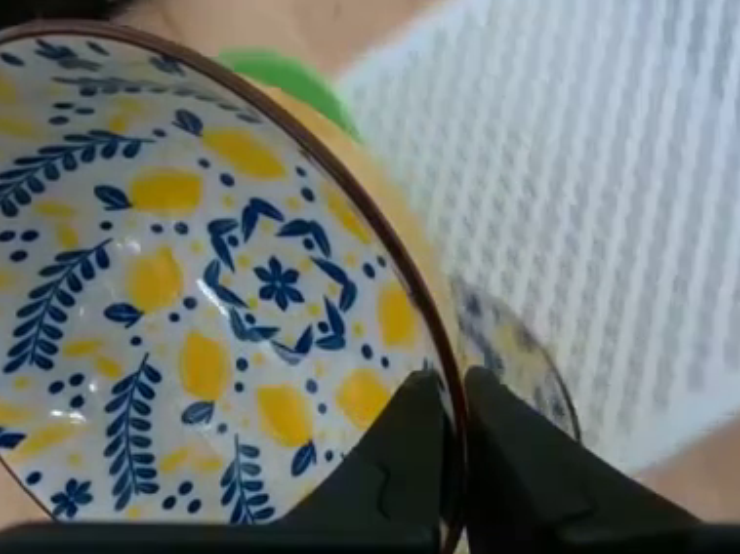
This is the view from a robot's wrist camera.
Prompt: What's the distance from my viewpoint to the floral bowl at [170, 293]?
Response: About 0.151m.

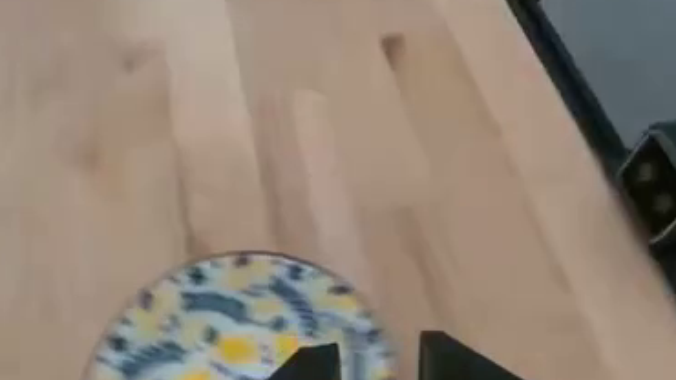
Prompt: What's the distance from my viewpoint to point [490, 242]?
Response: About 0.321m.

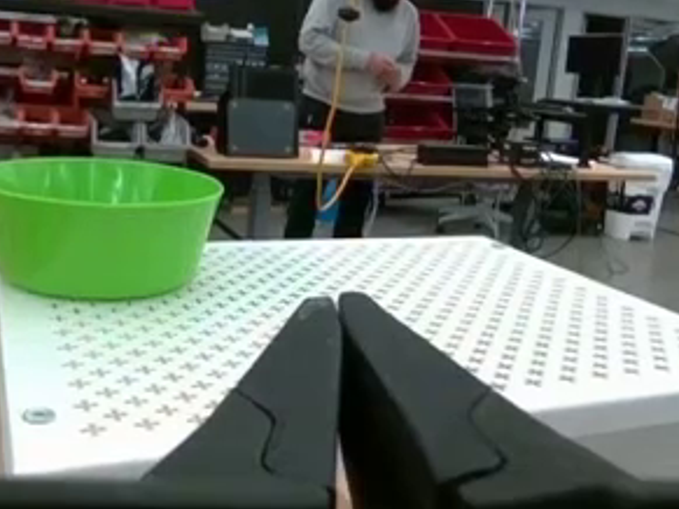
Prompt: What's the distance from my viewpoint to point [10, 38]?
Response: About 2.100m.

